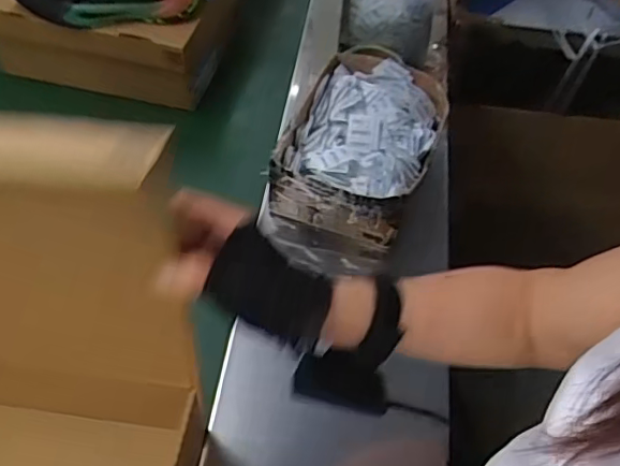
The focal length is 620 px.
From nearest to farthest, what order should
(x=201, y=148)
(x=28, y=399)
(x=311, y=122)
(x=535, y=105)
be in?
1. (x=28, y=399)
2. (x=311, y=122)
3. (x=201, y=148)
4. (x=535, y=105)

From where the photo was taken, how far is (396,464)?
710 mm

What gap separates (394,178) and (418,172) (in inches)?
1.45

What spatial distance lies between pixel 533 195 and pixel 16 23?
1.161 m

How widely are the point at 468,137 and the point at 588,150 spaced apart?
0.318 meters

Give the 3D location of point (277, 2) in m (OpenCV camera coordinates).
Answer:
(-0.058, -0.407, 1.090)

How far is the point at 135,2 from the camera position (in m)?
0.814

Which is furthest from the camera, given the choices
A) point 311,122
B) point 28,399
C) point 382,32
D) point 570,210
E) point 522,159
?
point 570,210

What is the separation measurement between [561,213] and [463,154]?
0.408 metres

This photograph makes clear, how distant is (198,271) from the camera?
383mm

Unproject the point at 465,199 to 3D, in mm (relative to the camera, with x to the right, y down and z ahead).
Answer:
(367, -80, 1460)

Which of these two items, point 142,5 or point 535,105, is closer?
point 142,5

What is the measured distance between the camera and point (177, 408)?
1.942 feet

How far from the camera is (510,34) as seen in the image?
107.5cm

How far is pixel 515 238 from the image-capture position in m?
1.618

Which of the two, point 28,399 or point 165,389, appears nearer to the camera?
point 165,389

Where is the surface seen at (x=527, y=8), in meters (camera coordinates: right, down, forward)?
(0.383, -0.396, 1.086)

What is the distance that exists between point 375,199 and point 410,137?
0.431 feet

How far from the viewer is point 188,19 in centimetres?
86.0

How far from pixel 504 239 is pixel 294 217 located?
39.41 inches

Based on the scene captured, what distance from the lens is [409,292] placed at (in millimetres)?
462

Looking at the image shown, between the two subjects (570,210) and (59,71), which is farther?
(570,210)

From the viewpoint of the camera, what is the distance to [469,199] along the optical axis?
4.797 feet
